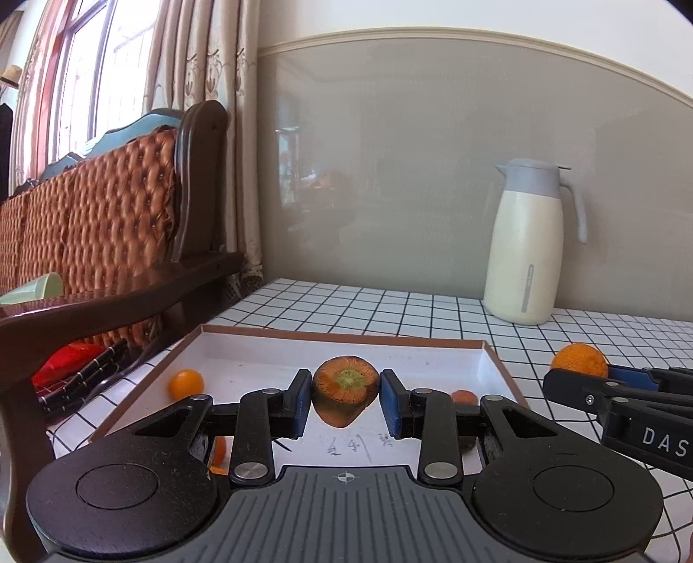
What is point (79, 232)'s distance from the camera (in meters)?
0.63

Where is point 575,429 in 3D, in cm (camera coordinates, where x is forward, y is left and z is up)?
(24.7, -23.0, -13.1)

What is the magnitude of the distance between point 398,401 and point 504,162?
600mm

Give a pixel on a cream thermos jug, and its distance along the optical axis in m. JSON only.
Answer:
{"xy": [526, 247], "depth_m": 0.450}

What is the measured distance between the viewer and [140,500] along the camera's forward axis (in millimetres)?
44

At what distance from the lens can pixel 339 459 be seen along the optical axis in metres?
0.24

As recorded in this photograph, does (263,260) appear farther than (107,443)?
Yes

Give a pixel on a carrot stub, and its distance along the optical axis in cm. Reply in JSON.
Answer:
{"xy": [345, 390], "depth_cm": 13.6}

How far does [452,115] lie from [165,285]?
60.2cm

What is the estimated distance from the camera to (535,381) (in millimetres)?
334

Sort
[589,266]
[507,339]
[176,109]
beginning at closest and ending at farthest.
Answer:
[507,339] → [589,266] → [176,109]

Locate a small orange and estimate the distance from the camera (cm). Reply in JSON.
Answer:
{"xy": [186, 383], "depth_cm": 27.7}

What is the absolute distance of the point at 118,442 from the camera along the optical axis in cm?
5.9

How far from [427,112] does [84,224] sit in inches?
33.76

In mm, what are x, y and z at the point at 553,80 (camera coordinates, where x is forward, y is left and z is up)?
(444, -422, 447)

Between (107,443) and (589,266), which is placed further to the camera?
(589,266)

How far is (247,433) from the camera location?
0.07 meters

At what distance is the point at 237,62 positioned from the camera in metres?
0.56

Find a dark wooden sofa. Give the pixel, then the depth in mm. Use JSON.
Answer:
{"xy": [130, 208], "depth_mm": 558}

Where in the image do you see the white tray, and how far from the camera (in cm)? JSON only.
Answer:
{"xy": [490, 364], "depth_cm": 30.9}

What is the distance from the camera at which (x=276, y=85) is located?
60.6cm

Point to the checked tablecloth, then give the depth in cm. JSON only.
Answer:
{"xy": [390, 308], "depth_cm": 55.5}

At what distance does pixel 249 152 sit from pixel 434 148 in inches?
15.37
